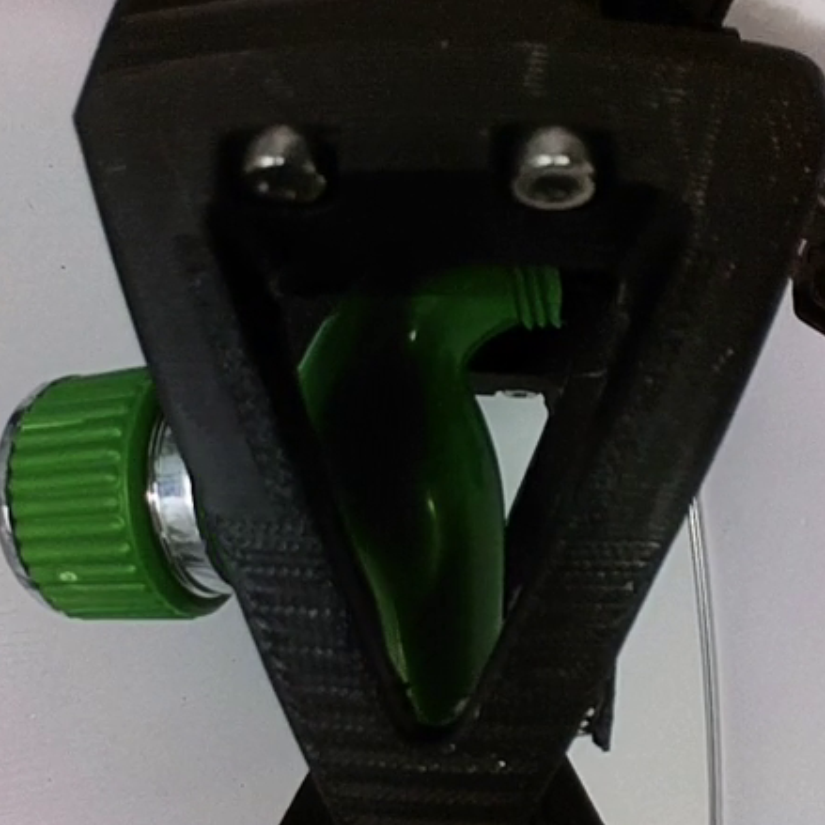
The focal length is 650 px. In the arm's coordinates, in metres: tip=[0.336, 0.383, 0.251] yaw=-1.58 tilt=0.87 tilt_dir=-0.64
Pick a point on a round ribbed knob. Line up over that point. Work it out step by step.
Round ribbed knob: pixel (83, 500)
Where the gripper would land: (159, 632)
Offset right in the picture ≈ -0.055 m
Offset up in the picture ≈ 0.038 m
Picture right, in the arm's axes = (cos(yaw), sin(yaw)) = (cos(-1.58), sin(-1.58)) = (-0.009, -1.000)
Picture up, in the arm's axes = (-sin(yaw), cos(yaw)) = (1.000, -0.009)
Move = offset right * picture right + offset up * picture up = -0.055 * (-0.009, -1.000) + 0.038 * (1.000, -0.009) = (0.038, 0.055) m
New position = tip + move = (0.336, 0.383) + (0.038, 0.055) = (0.374, 0.438) m
Length of the move = sqrt(0.038^2 + 0.055^2) = 0.067 m
Lined up to begin with (within 0.02 m)? 0.067 >= 0.02, so no
